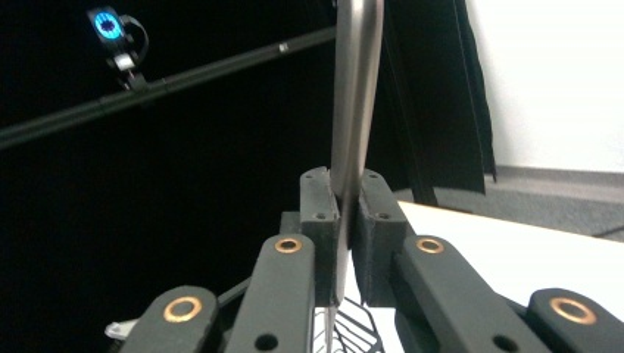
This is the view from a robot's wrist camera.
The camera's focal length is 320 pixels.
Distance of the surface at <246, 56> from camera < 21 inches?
No
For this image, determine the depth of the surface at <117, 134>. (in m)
About 1.052 meters
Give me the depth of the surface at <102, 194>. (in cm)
About 105.1 centimeters
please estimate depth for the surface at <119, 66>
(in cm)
About 101.7 centimeters
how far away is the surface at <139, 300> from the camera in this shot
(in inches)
About 44.9 inches
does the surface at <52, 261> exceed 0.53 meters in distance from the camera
Yes
